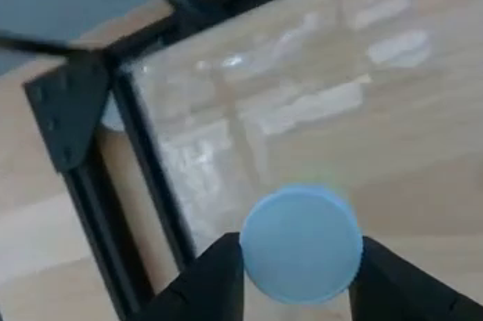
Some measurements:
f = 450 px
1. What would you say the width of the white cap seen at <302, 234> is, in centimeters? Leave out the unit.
2.5
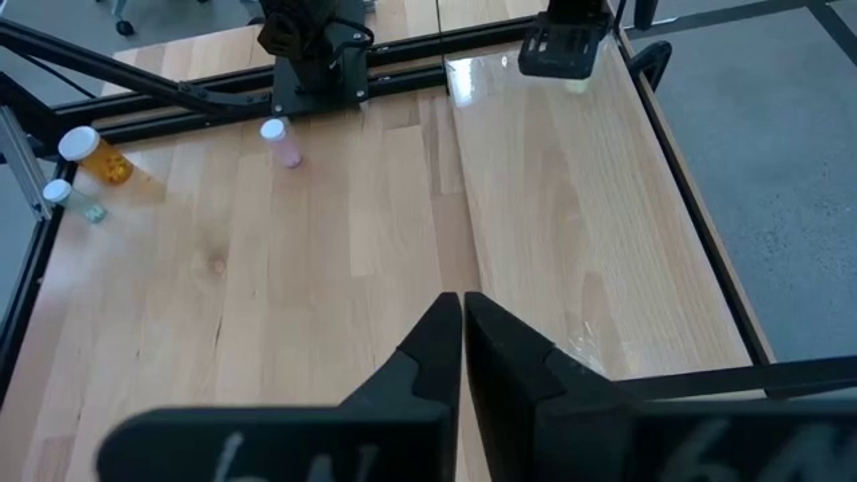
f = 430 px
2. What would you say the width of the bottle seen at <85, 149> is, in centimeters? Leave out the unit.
4.2
